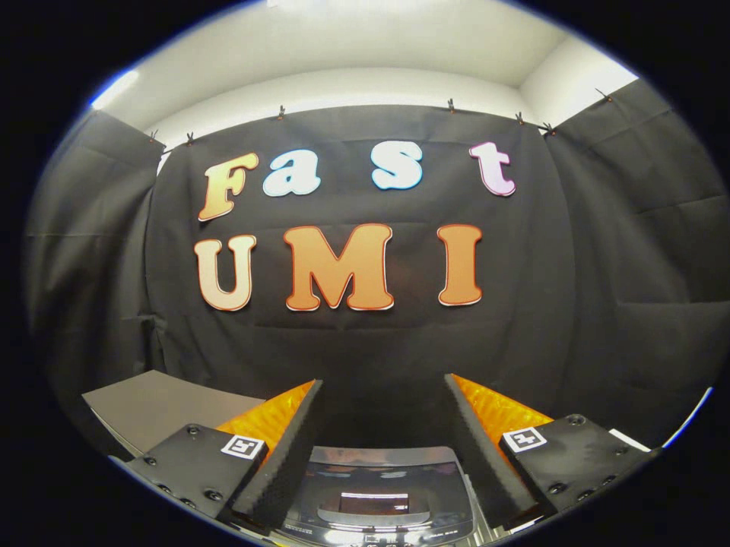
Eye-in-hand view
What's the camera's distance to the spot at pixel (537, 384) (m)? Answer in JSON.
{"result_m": 0.707}

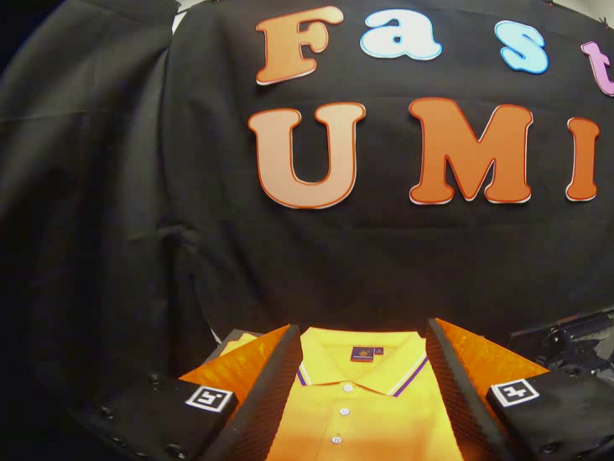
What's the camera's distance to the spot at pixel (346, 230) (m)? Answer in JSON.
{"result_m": 0.734}

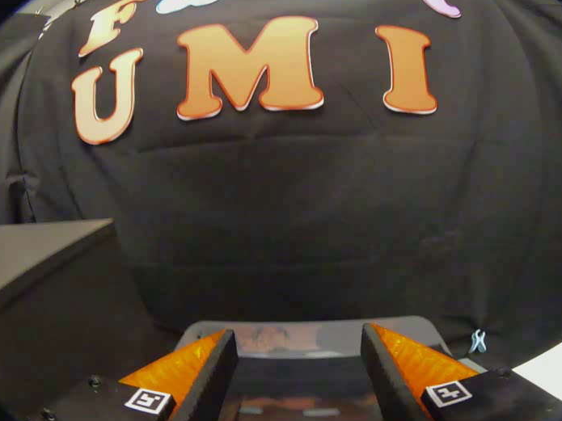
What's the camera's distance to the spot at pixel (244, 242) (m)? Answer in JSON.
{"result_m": 0.686}

